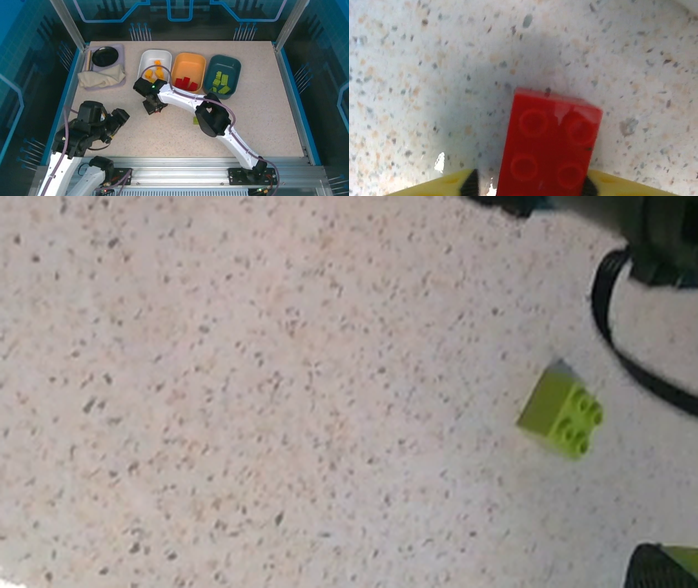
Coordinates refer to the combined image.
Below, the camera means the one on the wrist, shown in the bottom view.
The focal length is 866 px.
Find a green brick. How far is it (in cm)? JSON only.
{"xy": [561, 407], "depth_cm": 40.8}
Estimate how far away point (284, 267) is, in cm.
31.7
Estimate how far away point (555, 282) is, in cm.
41.7
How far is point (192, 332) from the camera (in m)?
0.299
